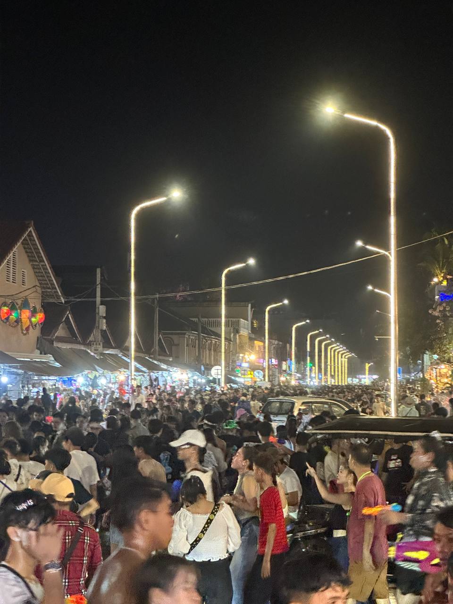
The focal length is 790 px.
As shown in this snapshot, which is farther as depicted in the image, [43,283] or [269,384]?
[269,384]

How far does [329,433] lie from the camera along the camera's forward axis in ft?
31.1

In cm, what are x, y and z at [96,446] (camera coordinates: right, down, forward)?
(-185, 206, 1121)

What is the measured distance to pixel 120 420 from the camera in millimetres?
13898

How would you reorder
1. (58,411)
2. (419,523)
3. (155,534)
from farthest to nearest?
1. (58,411)
2. (419,523)
3. (155,534)

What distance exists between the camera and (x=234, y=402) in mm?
28516

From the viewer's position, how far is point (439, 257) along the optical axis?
1775 inches

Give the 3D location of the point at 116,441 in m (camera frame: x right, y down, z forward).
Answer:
(-1.61, 2.05, 11.58)

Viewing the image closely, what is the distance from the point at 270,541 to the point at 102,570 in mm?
3155

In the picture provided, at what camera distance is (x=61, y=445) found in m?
9.92

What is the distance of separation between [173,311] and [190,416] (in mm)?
60571

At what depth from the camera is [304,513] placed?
9125 millimetres

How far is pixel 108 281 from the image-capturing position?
197ft

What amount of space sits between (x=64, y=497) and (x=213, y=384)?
44.0 m

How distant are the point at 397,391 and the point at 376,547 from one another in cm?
1420

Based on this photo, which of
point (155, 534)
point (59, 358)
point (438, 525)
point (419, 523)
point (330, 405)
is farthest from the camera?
point (59, 358)

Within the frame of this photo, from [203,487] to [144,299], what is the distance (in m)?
59.4

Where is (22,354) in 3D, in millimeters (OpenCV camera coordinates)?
(-8517, 2181, 32906)

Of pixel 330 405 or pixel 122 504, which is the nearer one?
pixel 122 504

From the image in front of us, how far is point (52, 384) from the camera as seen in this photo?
33031 millimetres

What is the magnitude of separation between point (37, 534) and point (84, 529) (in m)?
1.04

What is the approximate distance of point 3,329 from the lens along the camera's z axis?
32.3 metres

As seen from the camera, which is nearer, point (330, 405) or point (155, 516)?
point (155, 516)
